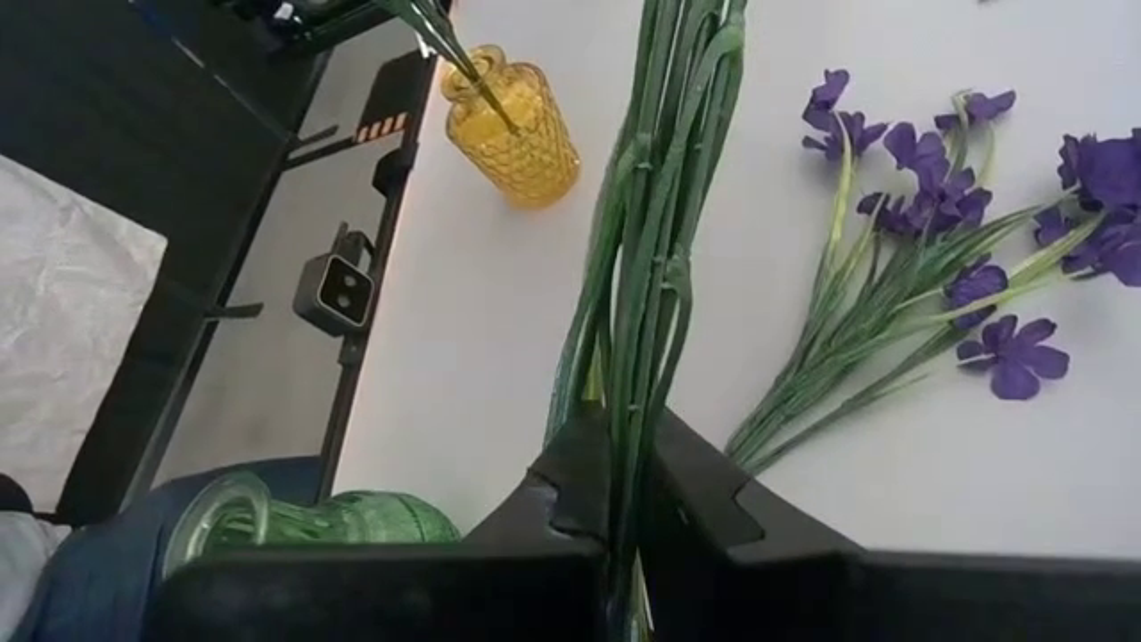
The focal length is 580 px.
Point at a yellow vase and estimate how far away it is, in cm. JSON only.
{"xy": [525, 157], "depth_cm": 39.3}
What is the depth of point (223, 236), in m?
2.260
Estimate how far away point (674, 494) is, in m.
0.073
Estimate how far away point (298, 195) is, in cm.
235.4
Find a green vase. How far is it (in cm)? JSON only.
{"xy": [236, 518], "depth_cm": 21.6}
